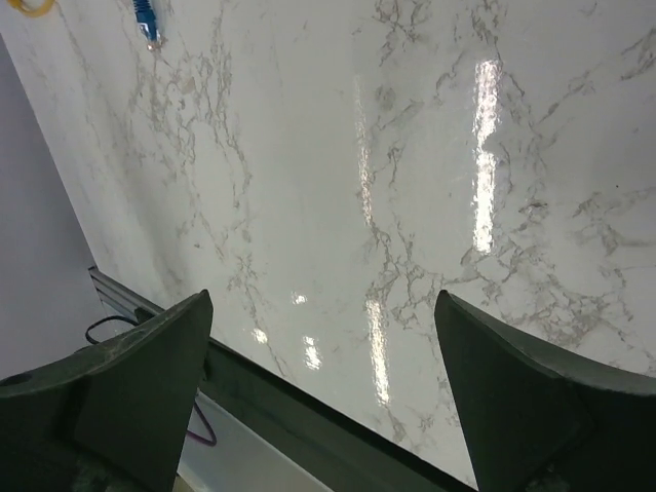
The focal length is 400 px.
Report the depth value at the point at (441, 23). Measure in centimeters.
18.5 cm

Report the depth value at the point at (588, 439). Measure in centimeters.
6.3 cm

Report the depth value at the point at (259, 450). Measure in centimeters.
55.6 cm

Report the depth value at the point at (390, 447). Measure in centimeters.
34.8 cm

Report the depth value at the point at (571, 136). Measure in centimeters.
16.9 cm

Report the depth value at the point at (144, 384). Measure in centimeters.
9.5 cm

